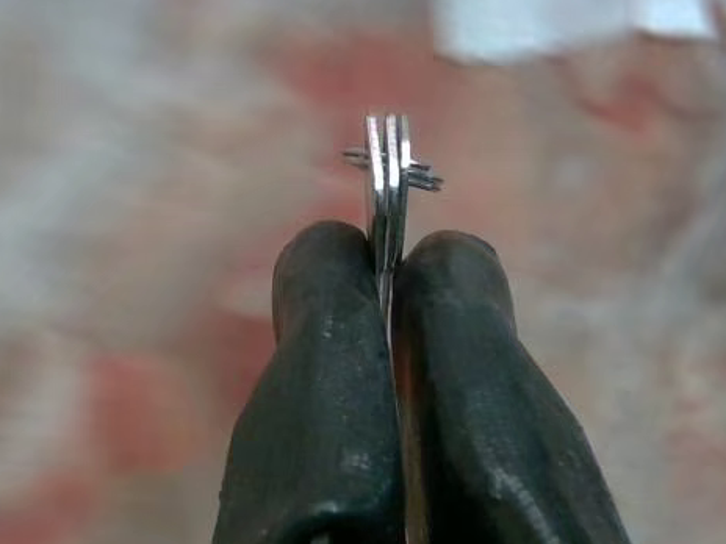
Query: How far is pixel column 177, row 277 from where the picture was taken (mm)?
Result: 149 millimeters.
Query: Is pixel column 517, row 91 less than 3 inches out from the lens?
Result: No.
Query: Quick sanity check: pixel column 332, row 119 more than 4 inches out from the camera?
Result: Yes.
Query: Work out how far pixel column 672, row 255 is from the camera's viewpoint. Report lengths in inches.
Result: 9.9 inches.
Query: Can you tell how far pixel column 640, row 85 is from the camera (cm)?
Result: 20.1 centimeters.
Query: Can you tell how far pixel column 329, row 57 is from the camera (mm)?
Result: 145 millimeters.
